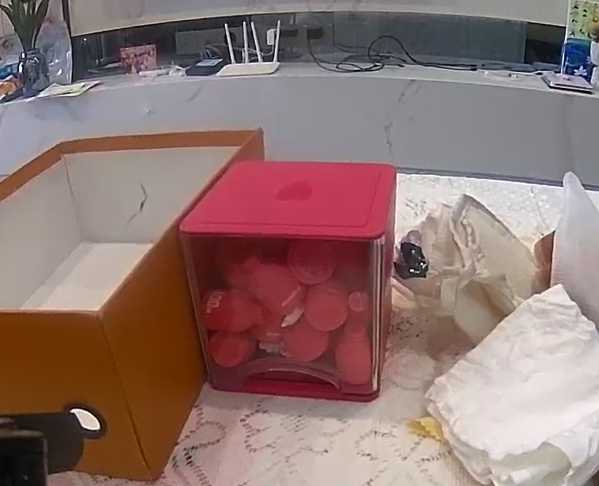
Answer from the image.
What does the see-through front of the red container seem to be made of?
Clear plastic
Distance of the white cloth at pixel <537, 413> from the lens? Reply in plain English.
The distance between the lens and the white cloth at pixel <537, 413> is 30.3 cm.
is point <293, 17> nearer to camera compared to point <214, 321>
Return a boolean.
false
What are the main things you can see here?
Two boxes, crumpled white material, a lacy table covering, a router, cables and a plant
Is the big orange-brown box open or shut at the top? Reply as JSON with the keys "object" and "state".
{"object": "orange-brown box", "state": "open"}
